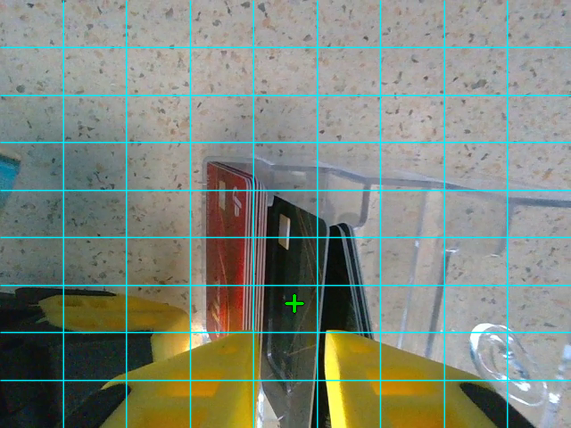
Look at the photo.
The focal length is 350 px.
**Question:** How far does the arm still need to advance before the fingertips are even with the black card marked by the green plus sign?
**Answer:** 2.3cm

